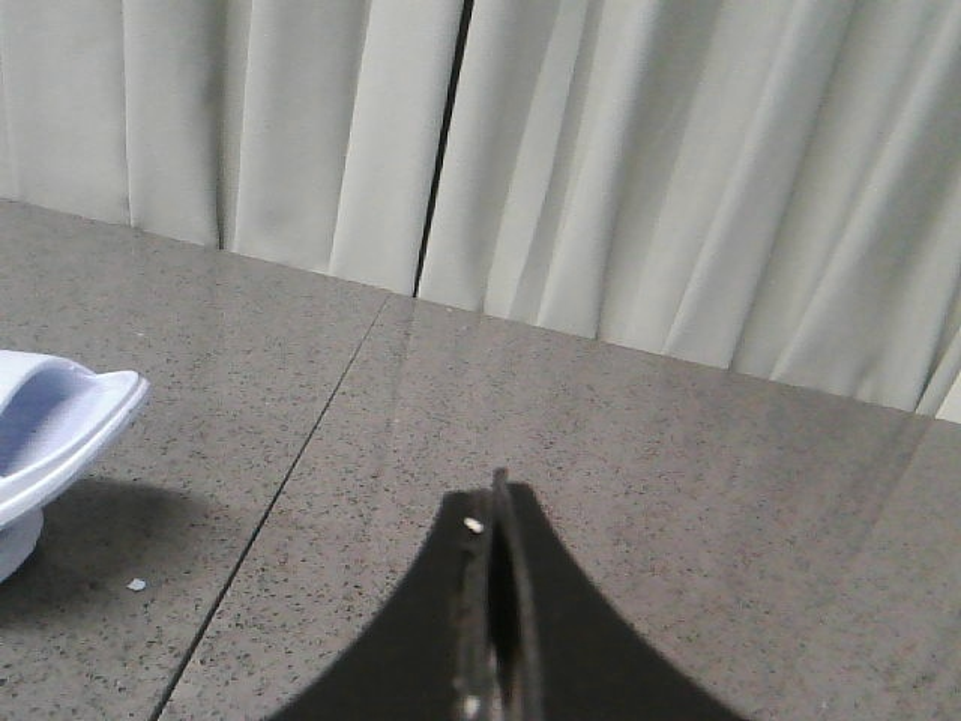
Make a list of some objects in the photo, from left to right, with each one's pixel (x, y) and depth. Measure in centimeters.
1. white curtain: [304, 134]; 68.6 cm
2. white curtain: [768, 188]; 66.2 cm
3. white cloth: [768, 188]; 66.2 cm

